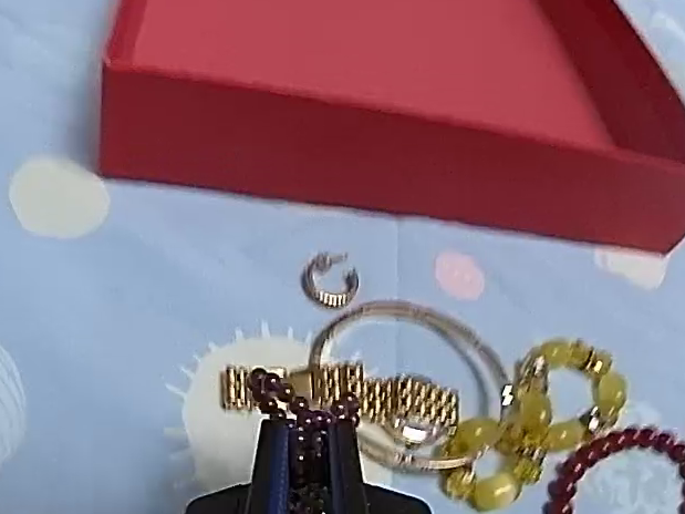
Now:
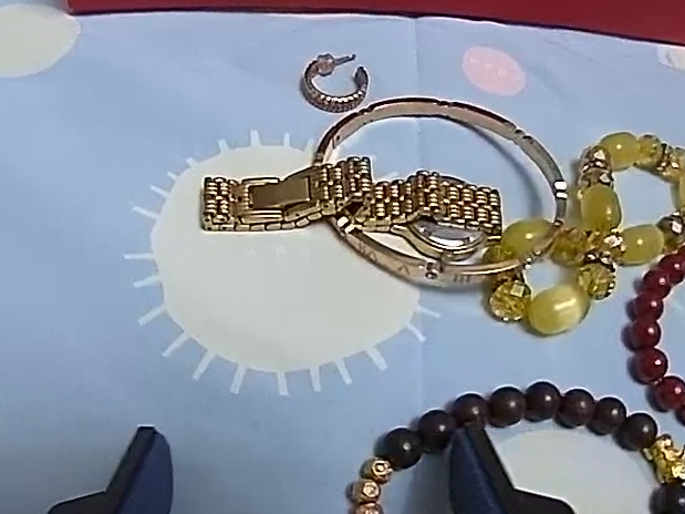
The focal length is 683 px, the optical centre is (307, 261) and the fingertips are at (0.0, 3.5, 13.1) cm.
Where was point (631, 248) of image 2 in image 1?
[556, 441]
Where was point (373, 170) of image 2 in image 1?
[362, 371]
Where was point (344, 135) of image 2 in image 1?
[337, 332]
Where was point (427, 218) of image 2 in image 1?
[402, 416]
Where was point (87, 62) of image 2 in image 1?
[119, 234]
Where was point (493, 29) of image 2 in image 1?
[461, 233]
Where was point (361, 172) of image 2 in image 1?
[354, 375]
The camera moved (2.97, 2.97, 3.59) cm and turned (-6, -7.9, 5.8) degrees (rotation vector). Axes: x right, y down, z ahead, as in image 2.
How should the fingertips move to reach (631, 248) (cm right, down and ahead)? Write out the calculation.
Match in image 1: (556, 441)
Lens distortion: too large to triangulate
Depth by eye ≈ 15.6 cm
Right of the camera ≈ 8.1 cm
Down from the camera ≈ -0.3 cm
From the fingertips = (right, down, depth) - fingertips = (8.1, -0.3, 15.6) - (0.0, 3.5, 13.1) = (8.1, -3.8, 2.5) cm
Between the fingers? no
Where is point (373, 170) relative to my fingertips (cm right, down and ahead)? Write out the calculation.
Match in image 1: (362, 371)
Lens distortion: small
Without the rotation = (362, 371) rotated by (6, 7.9, -5.8) degrees = (465, 289)
Parallax in y = 289 - 170 = 119 px
Pixels from centre = 289 - 261 = 28 px
Depth = (focal length * move down - pixels from centre * move ahead) / parallax = (683 * 2.97 - 28 * 3.59) / 119 = (2028.51 - 100.52) / 119 = 1927.99 / 119 = 16.2 cm
Right of the camera = (x - centre x) * depth / focal length = (373 - 307) * 16.2 / 683 = 1.6 cm
Down from the camera = (y - centre y) * depth / focal length = (170 - 261) * 16.2 / 683 = -2.2 cm
From the fingertips = (right, down, depth) - fingertips = (1.6, -2.2, 16.2) - (0.0, 3.5, 13.1) = (1.6, -5.7, 3.1) cm
Between the fingers? no
